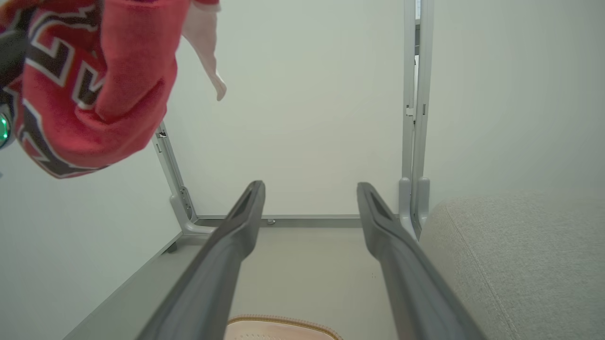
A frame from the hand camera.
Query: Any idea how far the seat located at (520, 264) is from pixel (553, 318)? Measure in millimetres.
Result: 81
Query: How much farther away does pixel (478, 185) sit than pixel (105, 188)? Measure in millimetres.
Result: 106
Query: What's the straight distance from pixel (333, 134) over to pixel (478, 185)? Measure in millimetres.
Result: 539
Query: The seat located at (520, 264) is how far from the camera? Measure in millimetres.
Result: 302
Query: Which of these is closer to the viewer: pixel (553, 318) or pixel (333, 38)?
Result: pixel (553, 318)
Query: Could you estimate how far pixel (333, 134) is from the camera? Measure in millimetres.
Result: 855
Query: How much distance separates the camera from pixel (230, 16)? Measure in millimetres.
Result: 778
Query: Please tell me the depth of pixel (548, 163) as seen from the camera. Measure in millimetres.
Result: 729
